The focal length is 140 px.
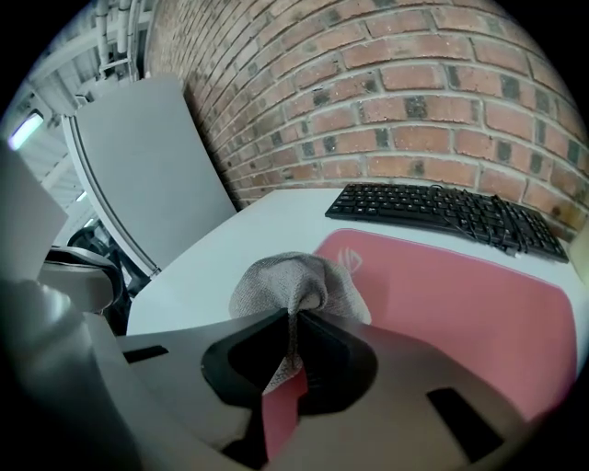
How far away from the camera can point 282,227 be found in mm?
265

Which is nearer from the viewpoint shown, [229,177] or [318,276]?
[318,276]

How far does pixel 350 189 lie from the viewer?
26.6 centimetres

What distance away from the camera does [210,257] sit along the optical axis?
0.875 ft

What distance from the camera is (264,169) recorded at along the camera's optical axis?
1.590ft

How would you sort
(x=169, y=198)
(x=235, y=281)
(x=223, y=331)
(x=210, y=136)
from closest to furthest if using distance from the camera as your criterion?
(x=223, y=331) → (x=235, y=281) → (x=169, y=198) → (x=210, y=136)

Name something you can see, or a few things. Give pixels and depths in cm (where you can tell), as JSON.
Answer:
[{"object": "brick wall", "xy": [413, 100]}, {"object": "keyboard", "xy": [441, 212]}, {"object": "cloth", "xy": [294, 280], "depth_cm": 11.0}]

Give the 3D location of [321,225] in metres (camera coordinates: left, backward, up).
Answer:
(-0.045, -0.231, 0.023)

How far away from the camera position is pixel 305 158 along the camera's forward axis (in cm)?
35.7

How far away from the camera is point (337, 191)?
32.8 centimetres

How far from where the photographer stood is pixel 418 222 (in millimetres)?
148

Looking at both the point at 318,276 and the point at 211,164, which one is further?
the point at 211,164

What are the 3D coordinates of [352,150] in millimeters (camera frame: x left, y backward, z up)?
(-130, -268, 202)

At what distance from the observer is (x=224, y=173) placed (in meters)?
0.693

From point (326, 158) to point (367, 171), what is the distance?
0.109 meters

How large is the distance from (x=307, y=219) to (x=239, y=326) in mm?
218

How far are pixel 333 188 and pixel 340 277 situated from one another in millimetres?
311

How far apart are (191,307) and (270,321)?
0.559ft
